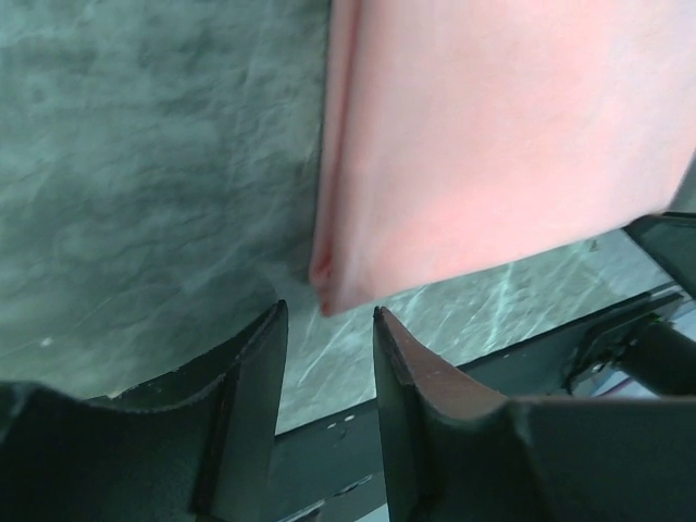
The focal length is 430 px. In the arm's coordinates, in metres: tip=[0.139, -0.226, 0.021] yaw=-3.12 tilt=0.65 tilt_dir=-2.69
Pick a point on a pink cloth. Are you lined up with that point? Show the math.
Pink cloth: at (501, 131)
Going straight down, the gripper lands at: (323, 307)
Error right in the image ~ 0.070 m
Error up in the image ~ 0.052 m
Image right, in the arm's axes = (cos(yaw), sin(yaw)) = (cos(-3.12), sin(-3.12)) = (-1.000, -0.022)
Image up, in the arm's axes = (-sin(yaw), cos(yaw)) = (0.022, -1.000)
Move = error right * image right + error up * image up = 0.070 * (-1.000, -0.022) + 0.052 * (0.022, -1.000) = (-0.069, -0.054) m
Goal = tip + move = (0.139, -0.226) + (-0.069, -0.054) = (0.070, -0.280) m
Distance to move = sqrt((-0.069)**2 + (-0.054)**2) = 0.088 m
Lined up (within 0.02 m)? 0.088 >= 0.02, so no
